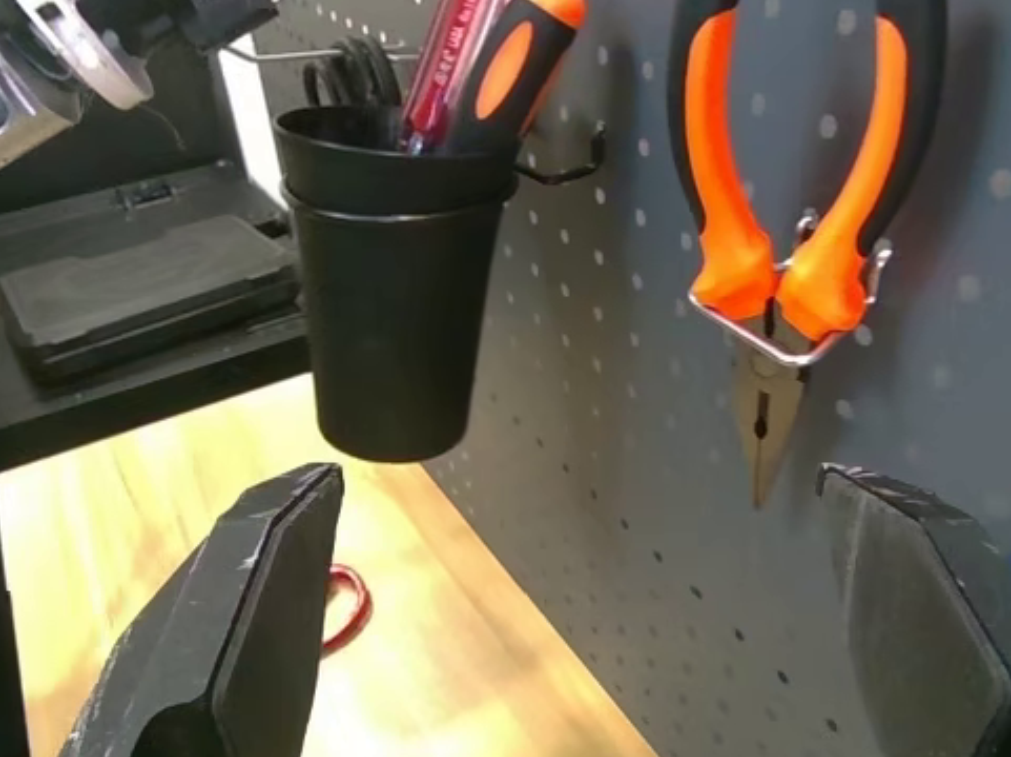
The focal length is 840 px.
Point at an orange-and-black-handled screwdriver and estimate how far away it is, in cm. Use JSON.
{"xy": [522, 51], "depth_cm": 25.9}
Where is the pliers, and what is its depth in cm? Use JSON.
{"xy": [789, 310], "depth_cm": 21.0}
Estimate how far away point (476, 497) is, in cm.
55.5
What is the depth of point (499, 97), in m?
0.27
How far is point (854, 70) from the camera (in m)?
0.20
